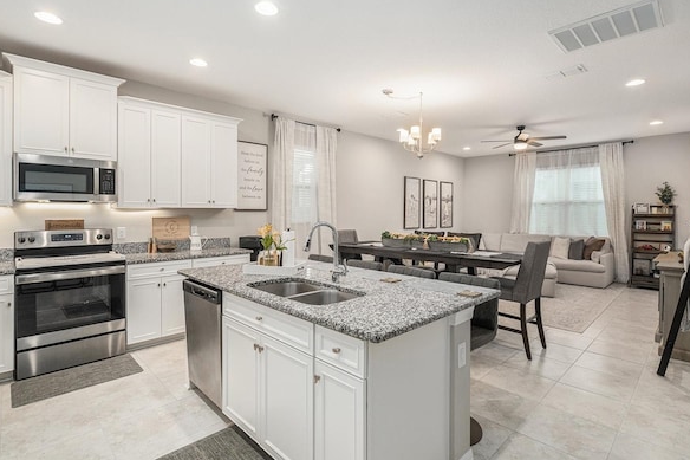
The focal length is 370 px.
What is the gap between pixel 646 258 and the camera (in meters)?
6.50

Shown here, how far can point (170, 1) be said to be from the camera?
7.85 ft

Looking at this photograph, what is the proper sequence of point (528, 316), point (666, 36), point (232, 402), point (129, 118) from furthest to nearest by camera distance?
point (528, 316) > point (129, 118) > point (666, 36) > point (232, 402)

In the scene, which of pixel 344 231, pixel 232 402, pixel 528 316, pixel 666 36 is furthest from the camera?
pixel 344 231

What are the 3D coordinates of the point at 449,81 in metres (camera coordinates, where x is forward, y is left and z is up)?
(3.76, -1.08, 1.54)

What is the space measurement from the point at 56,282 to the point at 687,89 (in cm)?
645

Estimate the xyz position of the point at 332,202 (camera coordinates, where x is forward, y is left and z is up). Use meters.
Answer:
(5.66, 0.19, 0.42)

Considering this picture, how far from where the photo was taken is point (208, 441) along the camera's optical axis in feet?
7.30

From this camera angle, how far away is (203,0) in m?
2.38

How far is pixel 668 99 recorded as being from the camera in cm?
435

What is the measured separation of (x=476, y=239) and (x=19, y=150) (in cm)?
578

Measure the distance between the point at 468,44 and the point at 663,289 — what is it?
115 inches

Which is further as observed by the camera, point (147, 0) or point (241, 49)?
point (241, 49)

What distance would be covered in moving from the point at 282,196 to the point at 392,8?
3044 mm

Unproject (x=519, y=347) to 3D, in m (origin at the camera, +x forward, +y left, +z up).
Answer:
(3.72, -1.75, -1.17)

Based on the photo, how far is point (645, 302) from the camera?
216 inches

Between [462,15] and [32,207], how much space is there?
3.95m

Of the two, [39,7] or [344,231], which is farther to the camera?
[344,231]

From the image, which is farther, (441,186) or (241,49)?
(441,186)

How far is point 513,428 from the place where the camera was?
234cm

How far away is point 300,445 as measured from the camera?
1760 millimetres

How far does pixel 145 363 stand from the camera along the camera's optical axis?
332 cm

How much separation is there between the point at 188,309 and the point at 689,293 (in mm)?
3922
